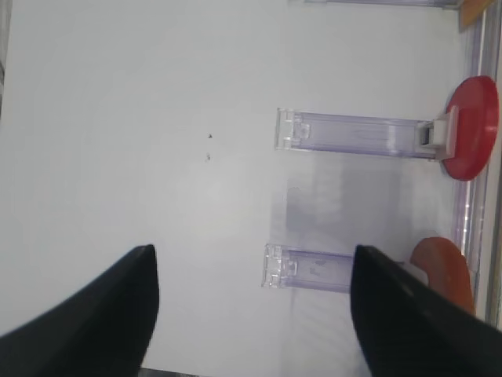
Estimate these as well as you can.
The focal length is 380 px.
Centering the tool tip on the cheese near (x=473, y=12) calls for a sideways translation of 186 millimeters to the right.
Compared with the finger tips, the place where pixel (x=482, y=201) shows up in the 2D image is higher.
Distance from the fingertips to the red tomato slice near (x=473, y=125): 234 millimeters.
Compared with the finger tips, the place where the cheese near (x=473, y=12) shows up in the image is higher.
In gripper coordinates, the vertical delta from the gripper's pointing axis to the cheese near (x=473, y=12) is 75 millimeters up.
